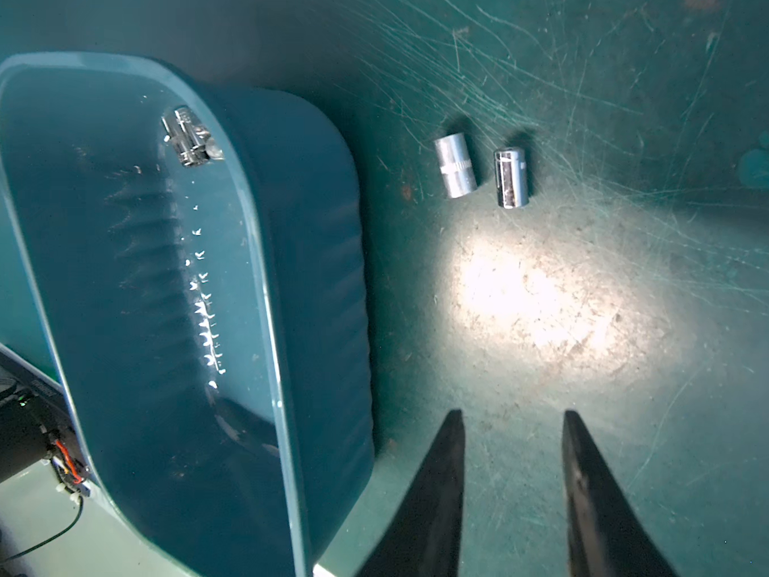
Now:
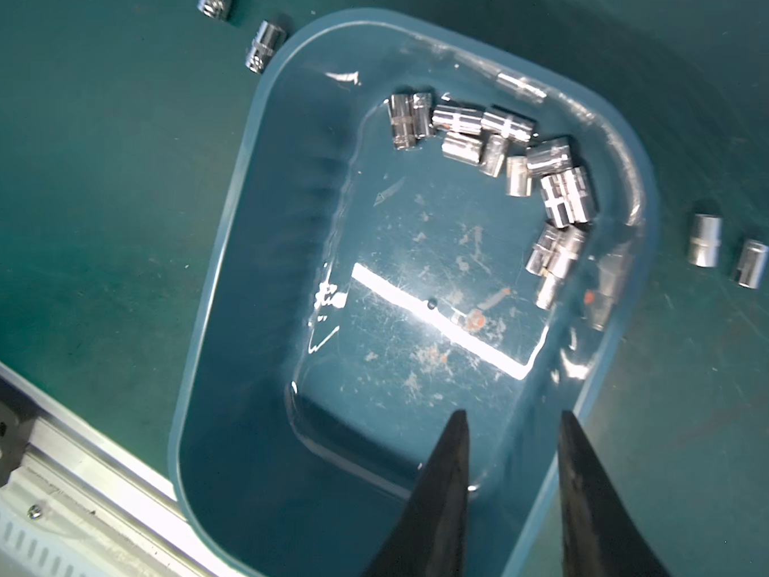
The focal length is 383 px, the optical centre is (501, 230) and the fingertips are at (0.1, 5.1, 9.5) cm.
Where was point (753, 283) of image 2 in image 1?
[518, 201]
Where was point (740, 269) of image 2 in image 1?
[501, 188]
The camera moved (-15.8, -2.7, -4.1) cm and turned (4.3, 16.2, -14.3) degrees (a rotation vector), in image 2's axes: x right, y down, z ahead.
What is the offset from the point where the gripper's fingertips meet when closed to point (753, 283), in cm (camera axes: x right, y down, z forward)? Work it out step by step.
Match in image 1: (518, 201)
Lens distortion: small
With the camera's turn undone = (518, 201) rotated by (-4.3, -16.2, 14.3) degrees = (412, 221)
Disparity in x = 412 - 753 = -341 px
Pixels from centre = 412 - 501 = -89 px
Depth = (focal length × move right - pixels from centre × move ahead) / disparity = (383 × (-15.8) - (-89) × (-4.1)) / (-341) = (-6051.4 - 364.9) / (-341) = -6416.3 / (-341) = 18.8 cm
Right of the camera = (x - centre x) × depth / focal length = (753 - 501) × 18.8 / 383 = 12.4 cm
Down from the camera = (y - centre y) × depth / focal length = (283 - 230) × 18.8 / 383 = 2.6 cm
Offset = (right, down, depth) - fingertips = (12.4, 2.6, 18.8) - (0.1, 5.1, 9.5) = (12.3, -2.5, 9.3) cm
Between the fingers? no
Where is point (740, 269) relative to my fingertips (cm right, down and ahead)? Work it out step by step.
Match in image 1: (501, 188)
Lens distortion: small
With the camera's turn undone = (501, 188) rotated by (-4.3, -16.2, 14.3) degrees = (398, 203)
Disparity in x = 398 - 740 = -342 px
Pixels from centre = 398 - 501 = -103 px
Depth = (focal length × move right - pixels from centre × move ahead) / disparity = (383 × (-15.8) - (-103) × (-4.1)) / (-342) = (-6051.4 - 422.3) / (-342) = -6473.7 / (-342) = 18.9 cm
Right of the camera = (x - centre x) × depth / focal length = (740 - 501) × 18.9 / 383 = 11.8 cm
Down from the camera = (y - centre y) × depth / focal length = (269 - 230) × 18.9 / 383 = 1.9 cm
Offset = (right, down, depth) - fingertips = (11.8, 1.9, 18.9) - (0.1, 5.1, 9.5) = (11.7, -3.2, 9.4) cm
Between the fingers? no
